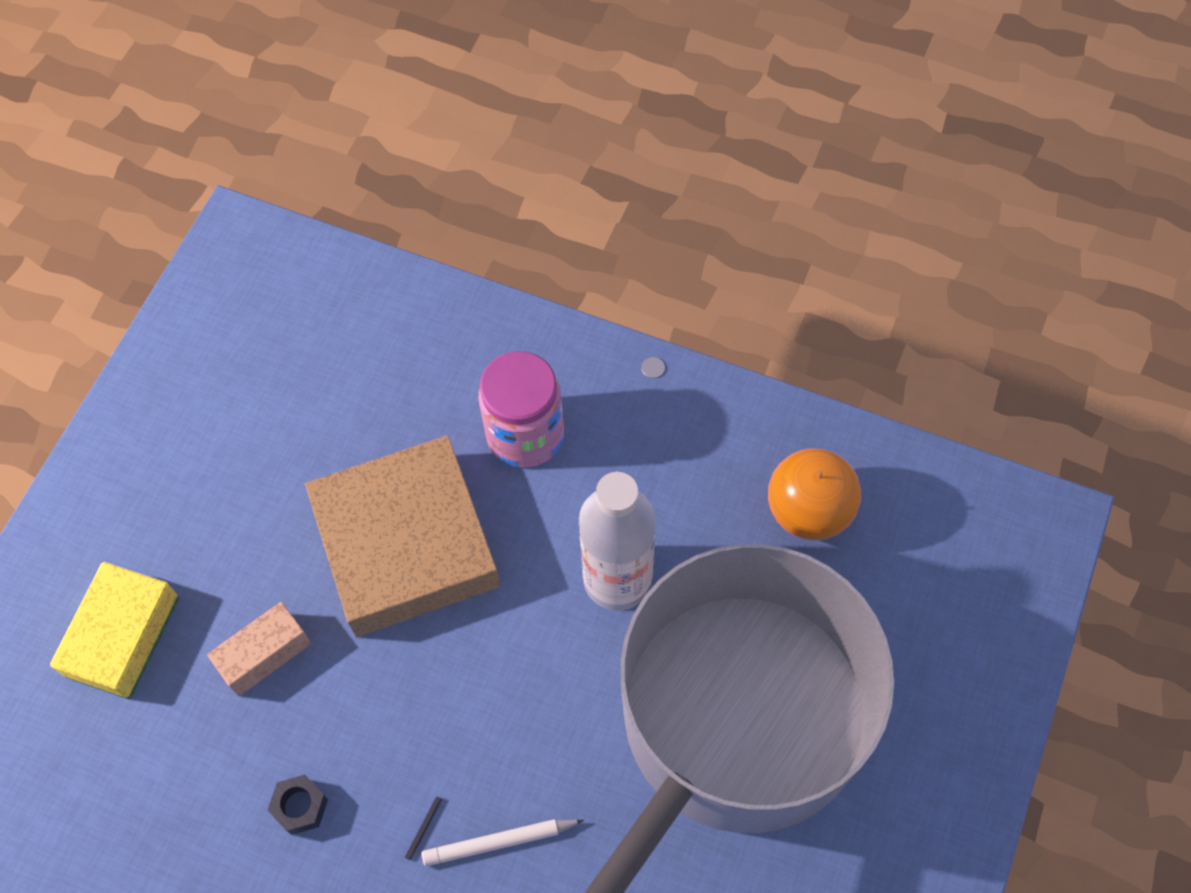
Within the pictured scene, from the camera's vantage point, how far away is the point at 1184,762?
179.4cm

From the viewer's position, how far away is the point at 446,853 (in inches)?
43.09

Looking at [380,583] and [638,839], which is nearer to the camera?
[638,839]

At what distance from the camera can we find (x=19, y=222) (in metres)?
2.17

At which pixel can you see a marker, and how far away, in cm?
(496, 840), 109.8 cm

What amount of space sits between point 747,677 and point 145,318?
637mm

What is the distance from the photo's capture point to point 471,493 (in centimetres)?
123.3

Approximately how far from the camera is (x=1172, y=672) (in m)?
1.84

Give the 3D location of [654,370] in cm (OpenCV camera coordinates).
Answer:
(5.3, -6.8, 127.8)

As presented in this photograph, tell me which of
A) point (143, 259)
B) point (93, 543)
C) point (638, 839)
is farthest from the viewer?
point (143, 259)

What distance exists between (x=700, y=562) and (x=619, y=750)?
0.565 ft

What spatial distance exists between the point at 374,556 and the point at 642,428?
0.26 m

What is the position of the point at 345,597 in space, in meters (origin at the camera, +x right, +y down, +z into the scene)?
(-0.202, 0.122, 1.151)

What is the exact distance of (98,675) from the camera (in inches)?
44.64

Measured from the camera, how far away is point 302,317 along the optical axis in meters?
1.31

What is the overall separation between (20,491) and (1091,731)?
1.47m

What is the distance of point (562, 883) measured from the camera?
1095 mm

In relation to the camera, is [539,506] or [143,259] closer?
[539,506]

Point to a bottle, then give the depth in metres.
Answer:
(617, 543), 1.059 metres
